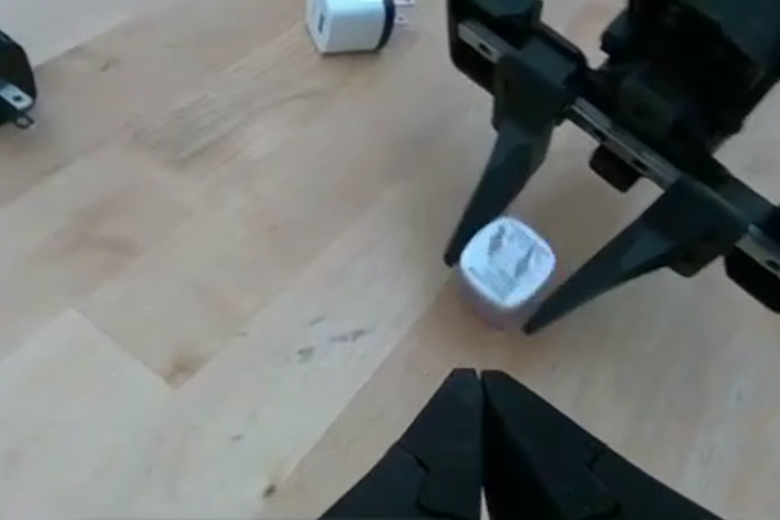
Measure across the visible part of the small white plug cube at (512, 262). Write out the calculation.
Actual span ≈ 3.4 cm
Edge pixels: (477, 303), (538, 235)
Apparent span = sqrt((538 - 477)^2 + (303 - 235)^2) = 91 px
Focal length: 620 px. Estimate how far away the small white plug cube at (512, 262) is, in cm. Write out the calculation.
Distance from the camera = focal length * actual span / apparent span = 620 * 3.4 / 91 = 23.2 cm
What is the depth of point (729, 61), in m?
0.190
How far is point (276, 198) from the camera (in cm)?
25.1
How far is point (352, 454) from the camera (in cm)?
20.7
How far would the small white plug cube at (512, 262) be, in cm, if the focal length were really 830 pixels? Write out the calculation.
Distance from the camera = focal length * actual span / apparent span = 830 * 3.4 / 91 = 31.0 cm
